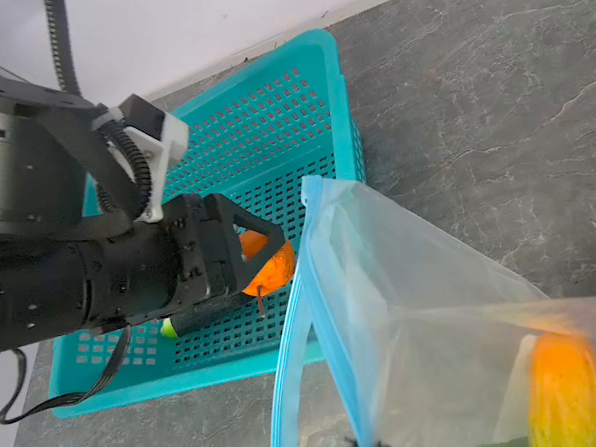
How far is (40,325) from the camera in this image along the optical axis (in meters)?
0.24

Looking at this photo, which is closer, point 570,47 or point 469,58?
point 570,47

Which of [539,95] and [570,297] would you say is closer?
[570,297]

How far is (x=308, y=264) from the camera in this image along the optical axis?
0.12 m

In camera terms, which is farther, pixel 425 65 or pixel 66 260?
pixel 425 65

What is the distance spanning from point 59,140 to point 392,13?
0.38m

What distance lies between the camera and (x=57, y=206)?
0.749 ft

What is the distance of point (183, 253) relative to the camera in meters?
0.30

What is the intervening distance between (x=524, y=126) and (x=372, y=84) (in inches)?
6.81

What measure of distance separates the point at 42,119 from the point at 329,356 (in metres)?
0.18

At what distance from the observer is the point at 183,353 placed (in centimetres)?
51.6

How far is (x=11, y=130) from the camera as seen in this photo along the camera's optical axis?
21.0cm

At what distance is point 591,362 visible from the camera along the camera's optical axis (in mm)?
196

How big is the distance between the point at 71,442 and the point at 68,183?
49.2 centimetres

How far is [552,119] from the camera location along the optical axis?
0.33 metres

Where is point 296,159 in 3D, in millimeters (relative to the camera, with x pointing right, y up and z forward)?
(3, 67, 490)

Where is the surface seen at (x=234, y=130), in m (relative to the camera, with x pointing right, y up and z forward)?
(-0.061, 0.090, 0.469)
